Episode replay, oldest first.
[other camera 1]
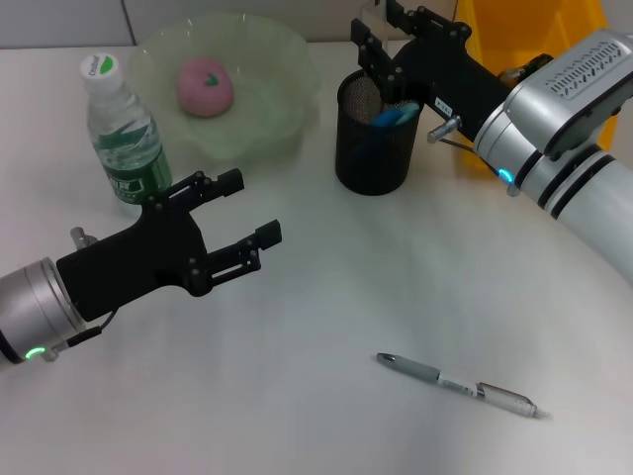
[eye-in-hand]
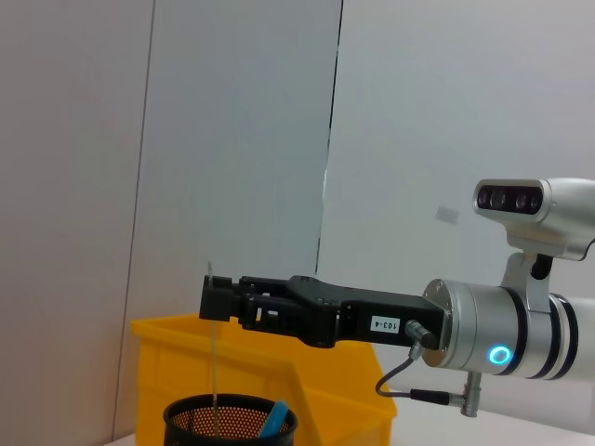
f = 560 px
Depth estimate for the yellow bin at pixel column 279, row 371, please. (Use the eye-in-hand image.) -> Its depth is about 44.8 cm.
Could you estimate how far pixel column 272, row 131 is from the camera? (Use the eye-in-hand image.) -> Roughly 78.3 cm.
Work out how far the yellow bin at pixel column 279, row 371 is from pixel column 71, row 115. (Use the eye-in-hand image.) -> Looks like 28.3 cm.
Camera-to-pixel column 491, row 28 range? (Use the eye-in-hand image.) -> I'd say 82.3 cm.
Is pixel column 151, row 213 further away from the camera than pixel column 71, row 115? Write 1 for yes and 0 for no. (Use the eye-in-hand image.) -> 1
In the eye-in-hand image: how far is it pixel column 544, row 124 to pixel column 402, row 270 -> Around 28.6 cm.
